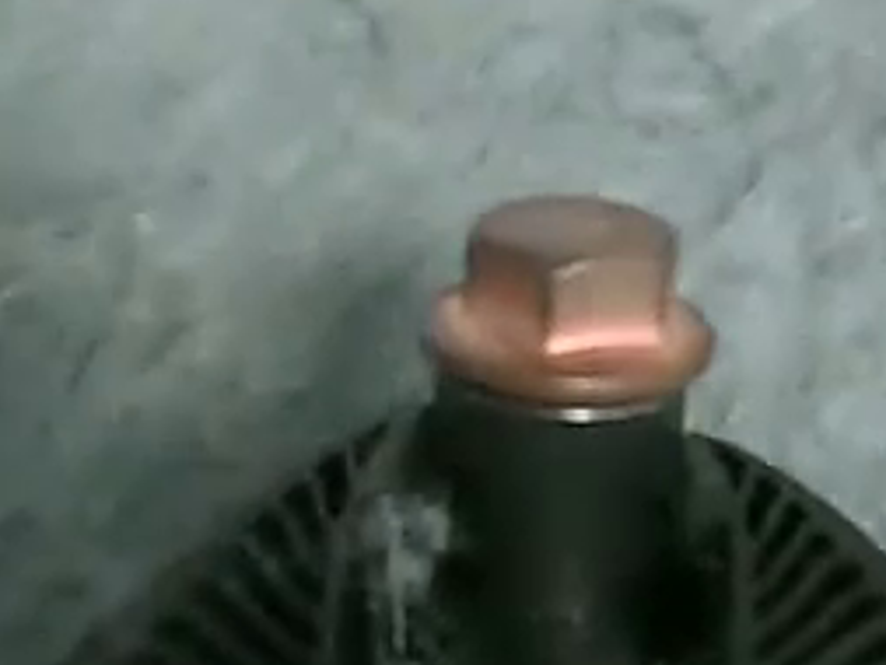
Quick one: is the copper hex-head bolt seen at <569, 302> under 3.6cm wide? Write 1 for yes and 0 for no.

1

